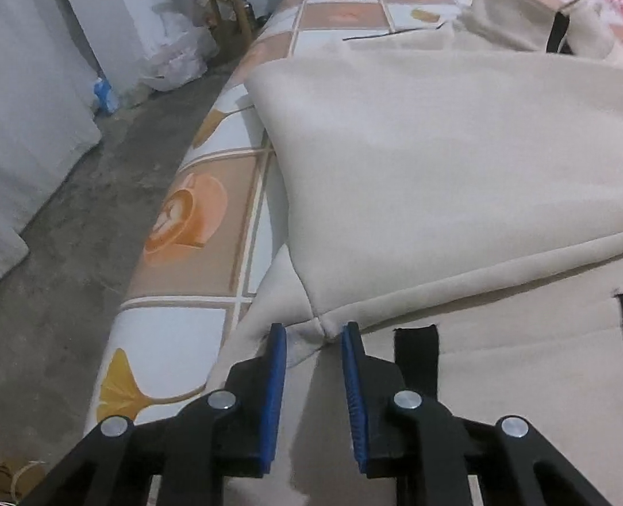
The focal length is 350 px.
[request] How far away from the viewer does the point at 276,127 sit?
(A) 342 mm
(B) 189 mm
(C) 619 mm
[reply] (B)
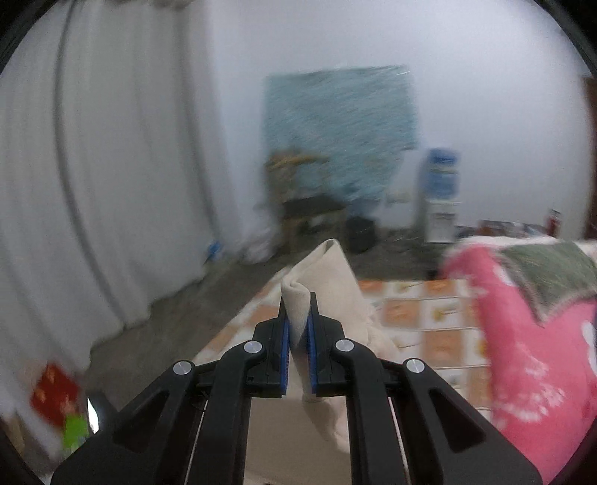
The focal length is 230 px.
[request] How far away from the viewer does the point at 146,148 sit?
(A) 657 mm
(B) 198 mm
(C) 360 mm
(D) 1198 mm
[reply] (D)
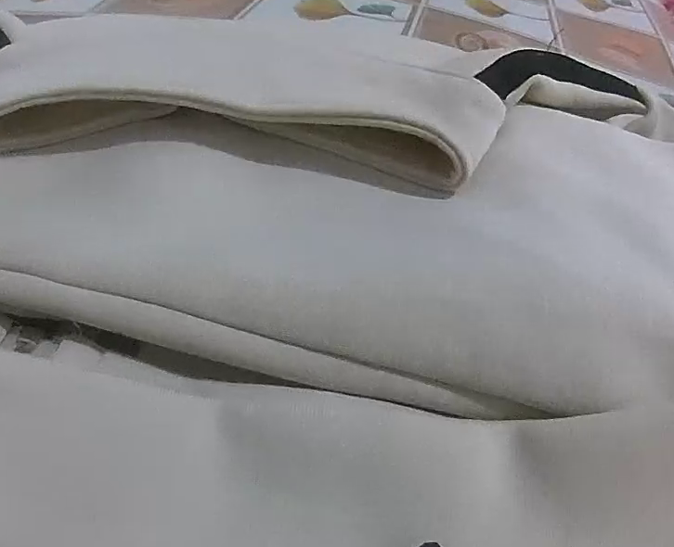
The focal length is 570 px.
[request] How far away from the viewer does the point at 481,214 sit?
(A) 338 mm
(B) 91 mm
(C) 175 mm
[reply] (C)
